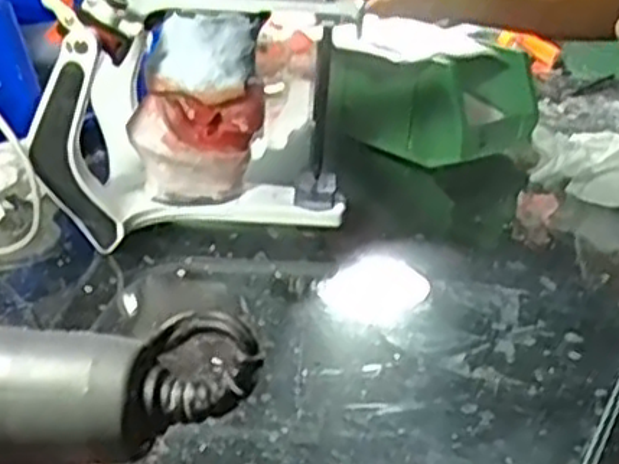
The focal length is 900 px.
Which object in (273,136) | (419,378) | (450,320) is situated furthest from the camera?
(273,136)

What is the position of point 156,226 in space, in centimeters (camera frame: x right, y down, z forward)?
(-9.6, -0.3, 56.0)

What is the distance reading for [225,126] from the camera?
21.23 inches

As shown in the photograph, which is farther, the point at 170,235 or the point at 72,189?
the point at 170,235

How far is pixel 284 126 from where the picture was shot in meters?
1.07

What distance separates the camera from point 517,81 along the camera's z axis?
2.455ft

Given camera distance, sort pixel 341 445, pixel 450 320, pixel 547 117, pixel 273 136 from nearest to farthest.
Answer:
pixel 341 445
pixel 450 320
pixel 547 117
pixel 273 136

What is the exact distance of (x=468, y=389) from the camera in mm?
425

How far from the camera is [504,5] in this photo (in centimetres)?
101.1

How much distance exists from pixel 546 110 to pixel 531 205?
0.37 m

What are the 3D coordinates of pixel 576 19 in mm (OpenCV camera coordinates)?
(276, -220, 932)

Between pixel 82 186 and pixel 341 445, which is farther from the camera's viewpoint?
pixel 82 186

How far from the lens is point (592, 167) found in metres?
0.68

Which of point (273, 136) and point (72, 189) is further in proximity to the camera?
point (273, 136)

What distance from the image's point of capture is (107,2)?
473mm

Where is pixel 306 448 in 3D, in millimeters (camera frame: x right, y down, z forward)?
(-1, 90, 374)

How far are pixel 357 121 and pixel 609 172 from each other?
217mm

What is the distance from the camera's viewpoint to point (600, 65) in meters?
1.07

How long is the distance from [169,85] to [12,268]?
0.14 m

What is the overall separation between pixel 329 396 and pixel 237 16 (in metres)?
0.23

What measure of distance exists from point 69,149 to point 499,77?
0.40 m

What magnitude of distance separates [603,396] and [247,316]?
18.2 cm

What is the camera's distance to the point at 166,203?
544mm
